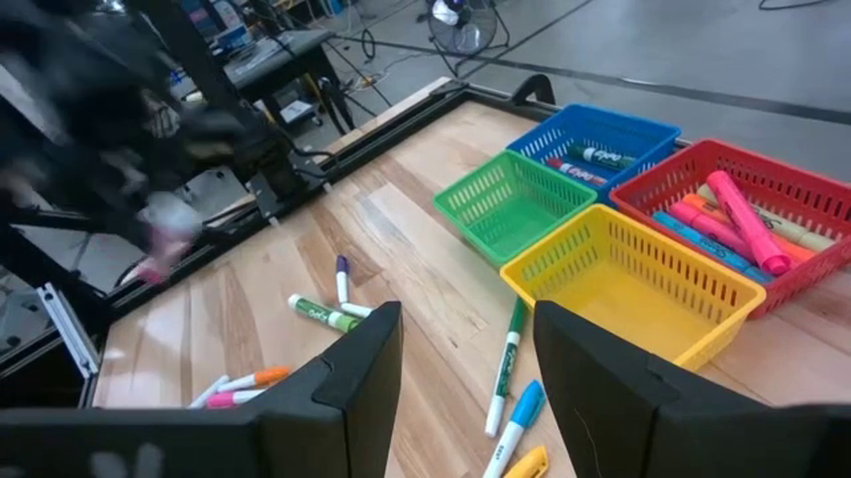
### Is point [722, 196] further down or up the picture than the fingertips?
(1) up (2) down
1

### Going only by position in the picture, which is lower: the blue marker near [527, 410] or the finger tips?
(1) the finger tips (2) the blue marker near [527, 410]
2

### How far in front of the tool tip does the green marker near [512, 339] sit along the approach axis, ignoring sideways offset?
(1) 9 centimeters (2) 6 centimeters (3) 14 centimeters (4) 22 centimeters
4

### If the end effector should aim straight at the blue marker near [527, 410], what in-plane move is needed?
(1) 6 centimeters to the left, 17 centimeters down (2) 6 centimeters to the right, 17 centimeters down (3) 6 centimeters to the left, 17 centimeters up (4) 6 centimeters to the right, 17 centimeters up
2

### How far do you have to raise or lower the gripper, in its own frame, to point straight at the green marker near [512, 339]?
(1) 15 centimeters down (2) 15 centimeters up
1

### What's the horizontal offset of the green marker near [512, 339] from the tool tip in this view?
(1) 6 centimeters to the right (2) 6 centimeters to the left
1

